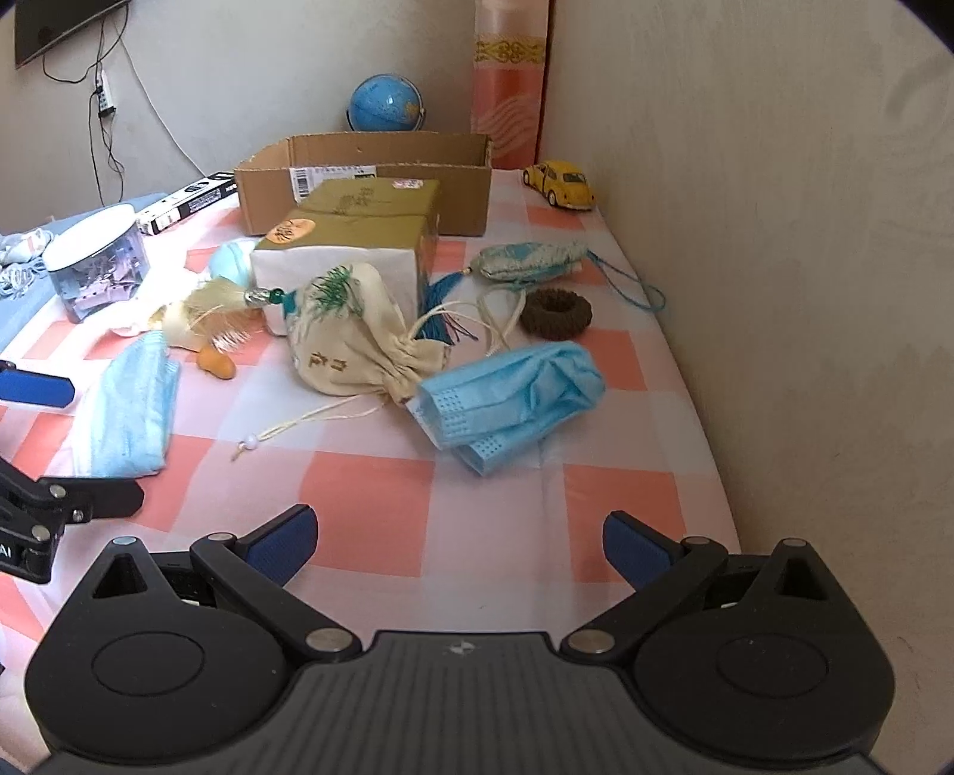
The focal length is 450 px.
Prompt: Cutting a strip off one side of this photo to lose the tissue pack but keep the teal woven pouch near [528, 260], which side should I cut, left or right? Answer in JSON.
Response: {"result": "left"}

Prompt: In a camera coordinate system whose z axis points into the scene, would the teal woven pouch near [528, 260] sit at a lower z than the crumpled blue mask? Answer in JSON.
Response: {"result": "no"}

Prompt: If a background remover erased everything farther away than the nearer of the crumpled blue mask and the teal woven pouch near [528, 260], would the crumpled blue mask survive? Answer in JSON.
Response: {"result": "yes"}

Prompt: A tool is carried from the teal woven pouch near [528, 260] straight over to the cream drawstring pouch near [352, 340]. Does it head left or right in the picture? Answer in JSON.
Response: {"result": "left"}

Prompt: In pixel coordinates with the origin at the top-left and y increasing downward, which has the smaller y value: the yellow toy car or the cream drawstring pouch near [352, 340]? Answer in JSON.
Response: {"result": "the yellow toy car"}

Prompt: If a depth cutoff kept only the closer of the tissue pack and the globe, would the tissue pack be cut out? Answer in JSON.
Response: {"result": "no"}

